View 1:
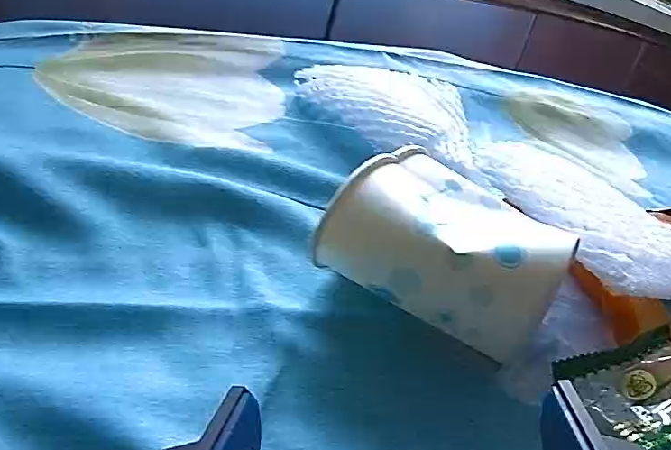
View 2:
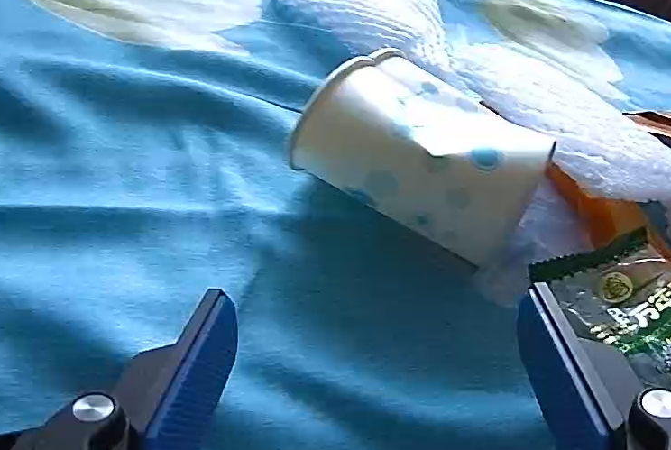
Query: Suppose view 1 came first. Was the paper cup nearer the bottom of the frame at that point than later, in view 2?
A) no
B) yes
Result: B
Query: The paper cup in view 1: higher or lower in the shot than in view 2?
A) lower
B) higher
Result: A
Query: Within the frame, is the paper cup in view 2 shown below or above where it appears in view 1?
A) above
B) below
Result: A
